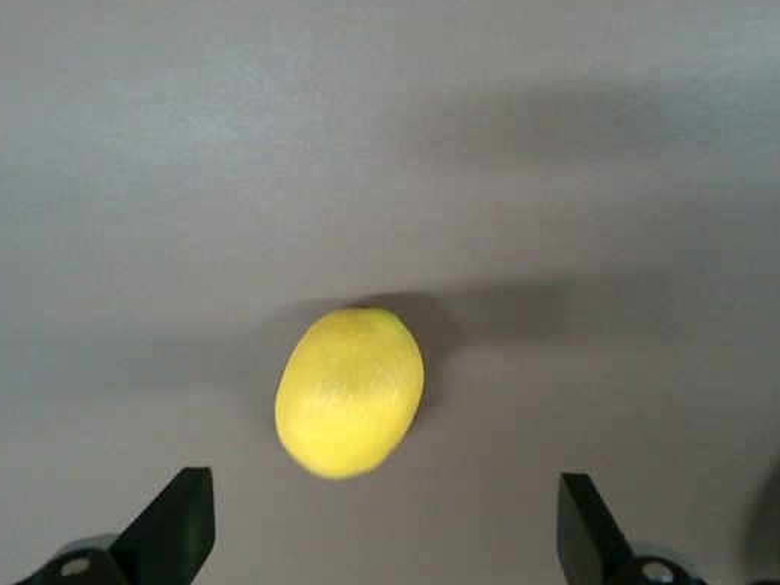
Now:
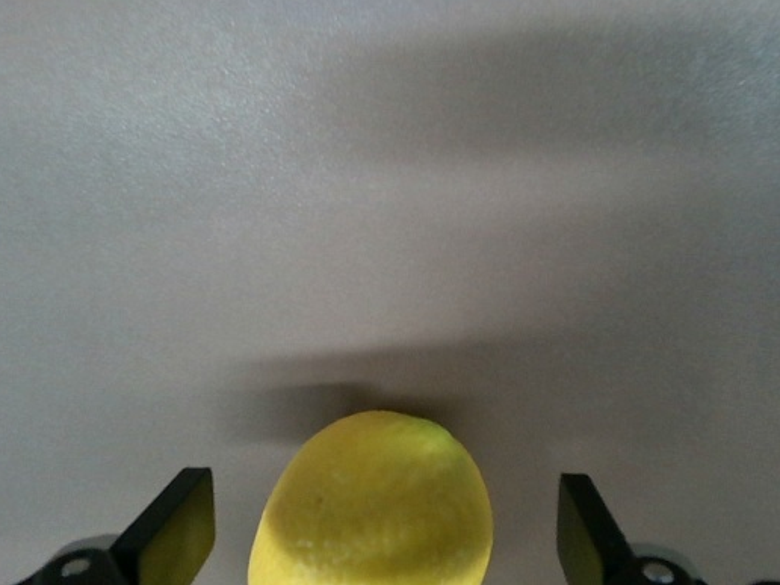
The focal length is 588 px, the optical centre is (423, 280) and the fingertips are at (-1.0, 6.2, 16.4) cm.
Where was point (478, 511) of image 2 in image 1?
[412, 357]
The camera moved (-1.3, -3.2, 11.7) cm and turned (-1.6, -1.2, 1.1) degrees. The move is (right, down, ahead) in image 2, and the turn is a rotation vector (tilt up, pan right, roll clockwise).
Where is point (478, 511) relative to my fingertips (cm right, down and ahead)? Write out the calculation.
Match in image 1: (412, 357)
Lens distortion: small
With the camera's turn undone = (412, 357) rotated by (1.6, 1.2, -1.1) degrees = (426, 340)
Parallax in y = 340 - 511 = -171 px
Pixels from centre = 340 - 280 = 60 px
Depth = (focal length * move down - pixels from centre * move ahead) / parallax = (588 * (-3.2) - 60 * 11.7) / (-171) = (-1881.6 - 702) / (-171) = -2583.6 / (-171) = 15.1 cm
Right of the camera = (x - centre x) * depth / focal length = (478 - 423) * 15.1 / 588 = 1.4 cm
Down from the camera = (y - centre y) * depth / focal length = (511 - 280) * 15.1 / 588 = 5.9 cm
From the fingertips = (right, down, depth) - fingertips = (1.4, 5.9, 15.1) - (-1.0, 6.2, 16.4) = (2.4, -0.3, -1.3) cm
Between the fingers? maybe
